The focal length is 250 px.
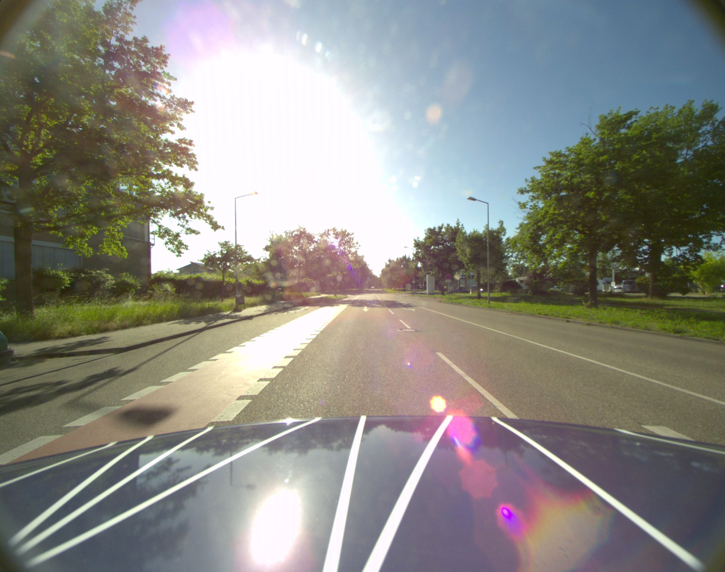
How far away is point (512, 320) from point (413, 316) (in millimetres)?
5118

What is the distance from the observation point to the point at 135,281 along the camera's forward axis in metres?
22.4

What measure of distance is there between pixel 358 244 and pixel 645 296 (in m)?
30.2

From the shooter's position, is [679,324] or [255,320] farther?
[255,320]

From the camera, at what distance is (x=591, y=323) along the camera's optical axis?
11118 millimetres

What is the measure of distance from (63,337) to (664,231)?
75.1 feet

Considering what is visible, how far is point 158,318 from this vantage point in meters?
12.1

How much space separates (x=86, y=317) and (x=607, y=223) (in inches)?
860

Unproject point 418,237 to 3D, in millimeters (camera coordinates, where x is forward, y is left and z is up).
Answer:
(39554, -8433, 8030)

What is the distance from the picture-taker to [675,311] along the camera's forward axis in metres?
14.2

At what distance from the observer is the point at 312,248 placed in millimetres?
44569

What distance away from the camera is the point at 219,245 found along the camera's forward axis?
21263 millimetres

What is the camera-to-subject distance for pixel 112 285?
59.8 ft

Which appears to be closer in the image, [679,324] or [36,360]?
[36,360]

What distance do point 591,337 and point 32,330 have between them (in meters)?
18.3

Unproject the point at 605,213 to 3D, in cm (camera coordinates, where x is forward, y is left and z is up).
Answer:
(1206, -1147, 356)

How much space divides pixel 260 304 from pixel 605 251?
2345cm

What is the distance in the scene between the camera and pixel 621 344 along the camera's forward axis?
772cm

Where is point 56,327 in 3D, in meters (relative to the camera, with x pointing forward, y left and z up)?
(8.39, 10.13, -1.26)

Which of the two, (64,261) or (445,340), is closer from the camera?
(445,340)

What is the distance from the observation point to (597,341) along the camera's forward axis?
26.5ft

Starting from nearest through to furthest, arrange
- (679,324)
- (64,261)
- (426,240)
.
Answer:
(679,324) → (64,261) → (426,240)

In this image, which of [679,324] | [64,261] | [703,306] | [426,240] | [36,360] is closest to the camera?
[36,360]
